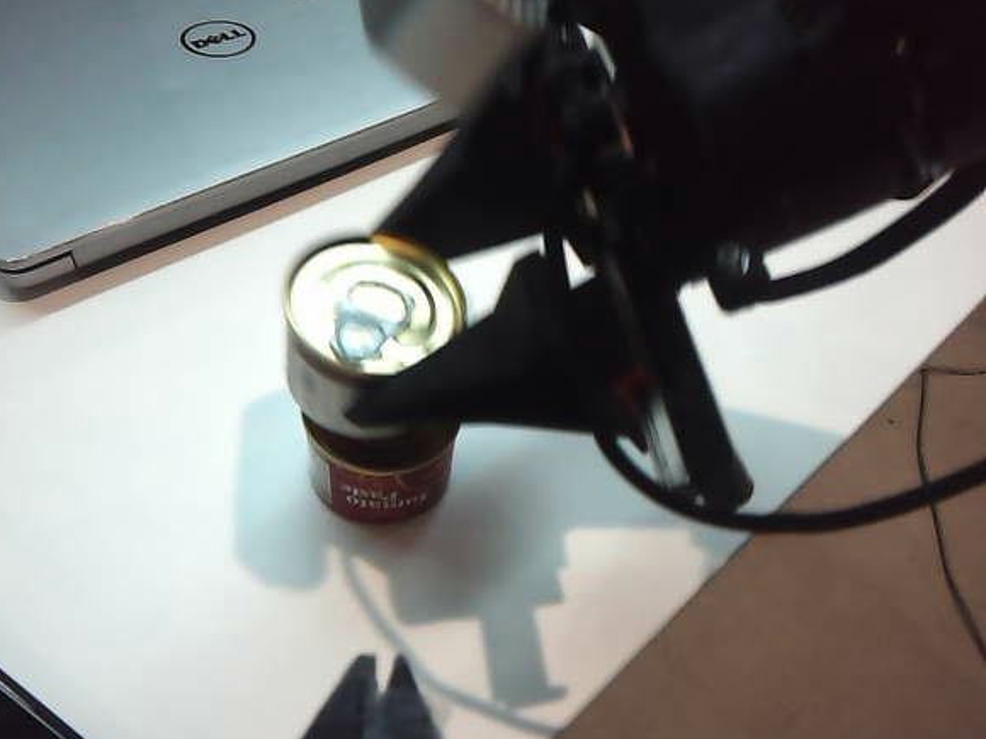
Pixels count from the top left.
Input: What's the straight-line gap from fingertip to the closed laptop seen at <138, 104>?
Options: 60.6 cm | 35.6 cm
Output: 35.6 cm
